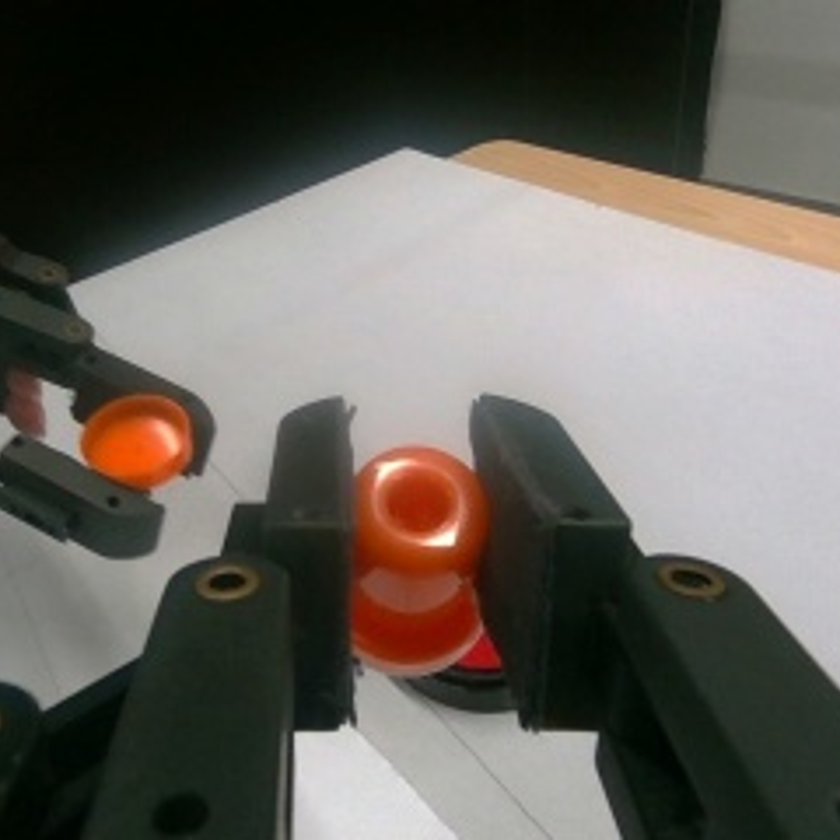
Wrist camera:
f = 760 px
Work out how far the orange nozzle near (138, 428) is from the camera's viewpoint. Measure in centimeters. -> Around 18.9 cm
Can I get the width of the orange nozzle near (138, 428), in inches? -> Around 1.1 in
